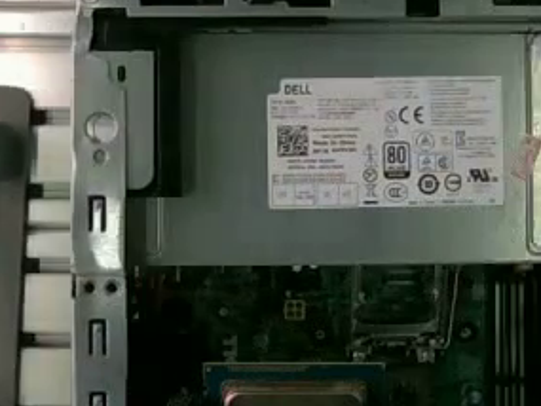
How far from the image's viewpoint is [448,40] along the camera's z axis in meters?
0.25

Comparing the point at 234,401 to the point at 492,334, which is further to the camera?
the point at 492,334

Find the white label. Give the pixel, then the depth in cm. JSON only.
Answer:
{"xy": [348, 152], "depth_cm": 24.8}

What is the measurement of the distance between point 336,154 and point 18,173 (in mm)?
213

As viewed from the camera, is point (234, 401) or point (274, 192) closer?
point (234, 401)

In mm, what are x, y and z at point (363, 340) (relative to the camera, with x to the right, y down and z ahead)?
(47, 69, 393)

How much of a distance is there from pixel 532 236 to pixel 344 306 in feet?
0.52

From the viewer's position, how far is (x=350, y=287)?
1.294 ft

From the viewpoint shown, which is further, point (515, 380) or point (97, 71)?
point (515, 380)

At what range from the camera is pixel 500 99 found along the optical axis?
248 millimetres

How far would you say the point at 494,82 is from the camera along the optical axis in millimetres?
248

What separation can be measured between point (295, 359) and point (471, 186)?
0.17 m

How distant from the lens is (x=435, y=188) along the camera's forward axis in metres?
0.25

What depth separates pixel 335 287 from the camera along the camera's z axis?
15.57 inches

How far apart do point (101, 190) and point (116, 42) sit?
0.152 feet

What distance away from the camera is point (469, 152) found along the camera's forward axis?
9.83 inches

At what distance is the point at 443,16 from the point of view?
237 mm

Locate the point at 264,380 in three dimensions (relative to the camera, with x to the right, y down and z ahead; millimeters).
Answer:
(-1, 35, 154)
